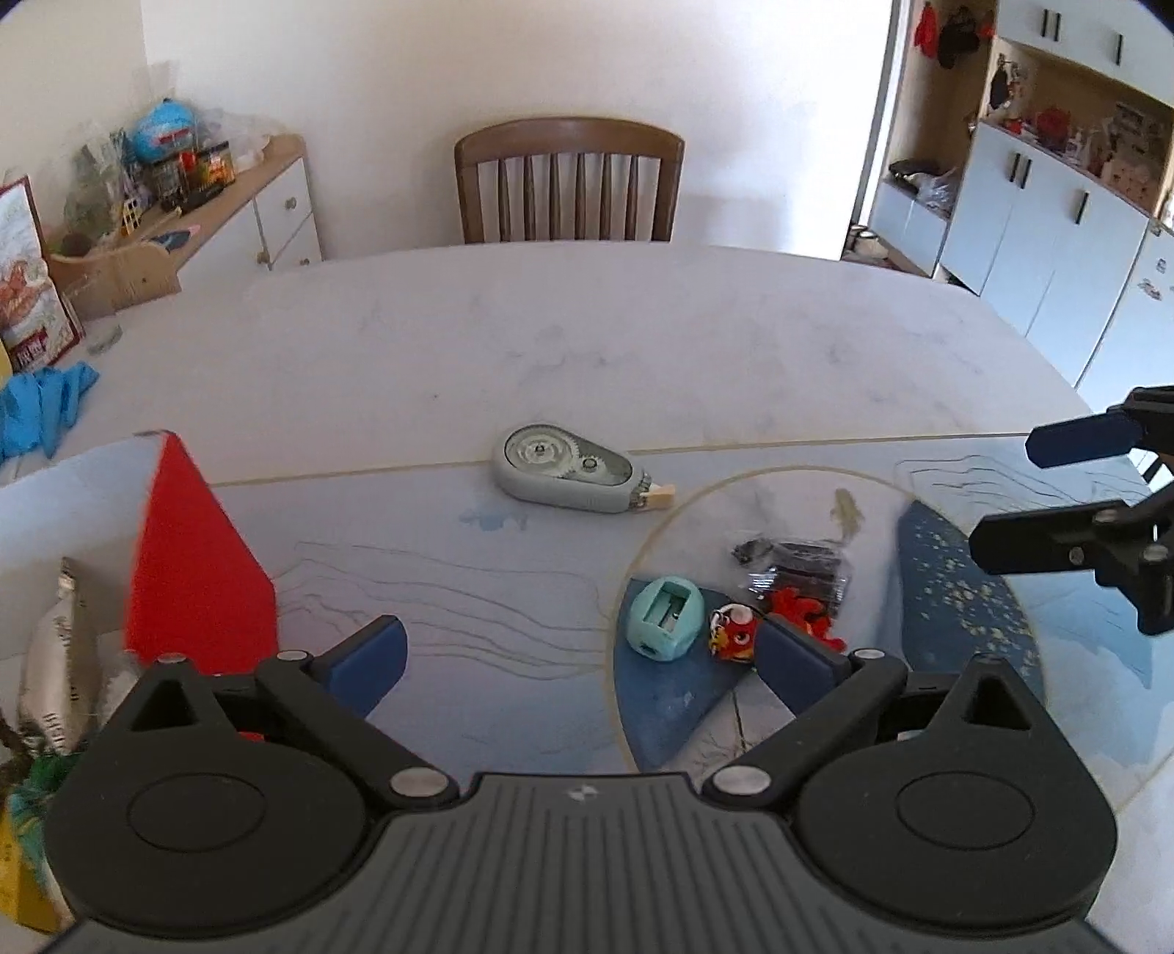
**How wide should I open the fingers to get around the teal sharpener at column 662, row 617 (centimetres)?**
Best guess: 3.1cm.

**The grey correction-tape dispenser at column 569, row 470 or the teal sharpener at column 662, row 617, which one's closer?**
The teal sharpener is closer to the camera.

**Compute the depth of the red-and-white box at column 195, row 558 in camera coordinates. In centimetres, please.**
Roughly 15.6cm from the viewpoint.

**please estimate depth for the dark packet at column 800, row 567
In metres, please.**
Looks like 0.223m.

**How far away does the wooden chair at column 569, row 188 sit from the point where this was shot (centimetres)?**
The camera is 99.1cm from the wooden chair at column 569, row 188.

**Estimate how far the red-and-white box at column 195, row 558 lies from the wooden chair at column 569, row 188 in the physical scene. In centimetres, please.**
I get 105.2cm.

